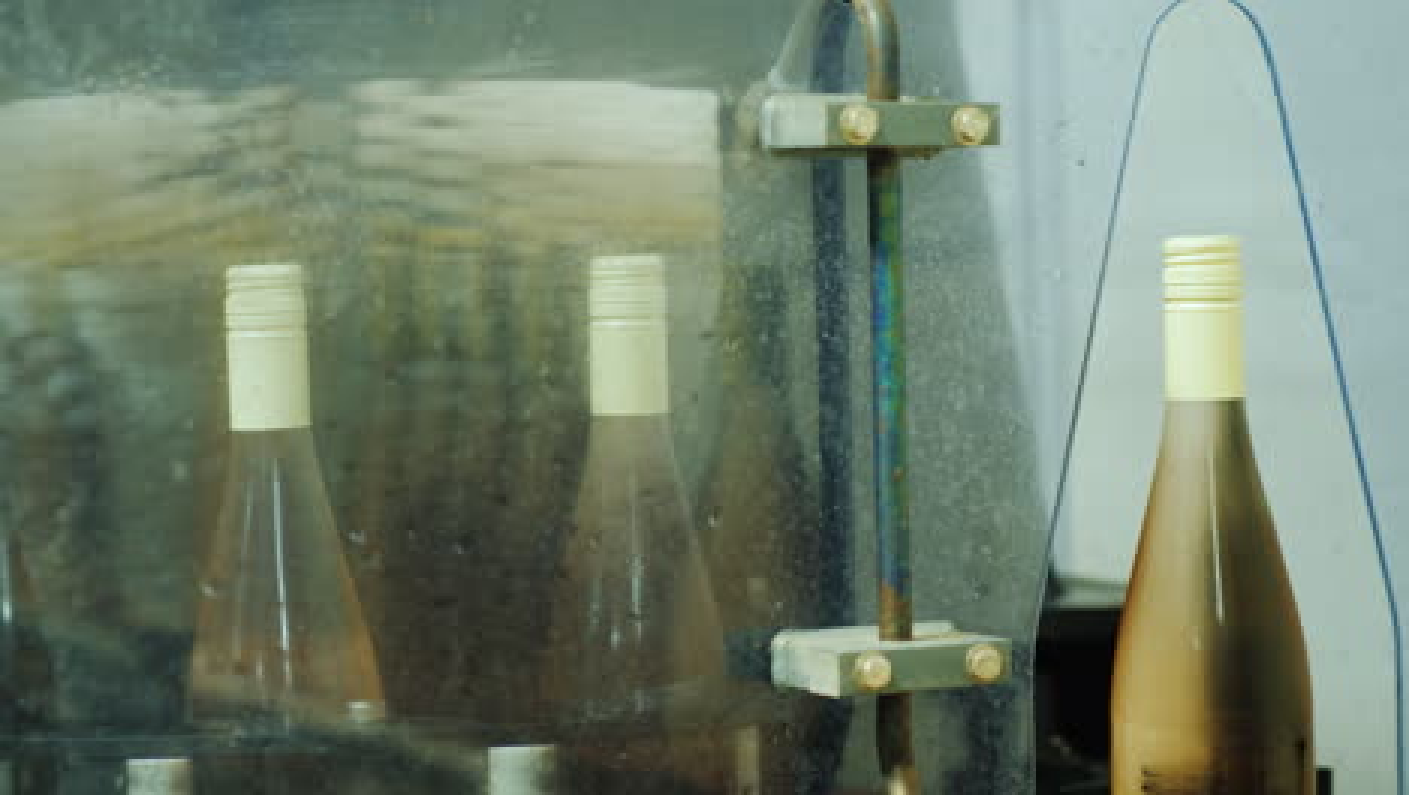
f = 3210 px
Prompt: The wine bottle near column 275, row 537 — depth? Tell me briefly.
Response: Approximately 44.8 inches.

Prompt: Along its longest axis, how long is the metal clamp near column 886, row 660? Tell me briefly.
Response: Approximately 3.4 inches.

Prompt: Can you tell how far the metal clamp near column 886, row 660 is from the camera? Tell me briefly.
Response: The camera is 45.4 inches from the metal clamp near column 886, row 660.

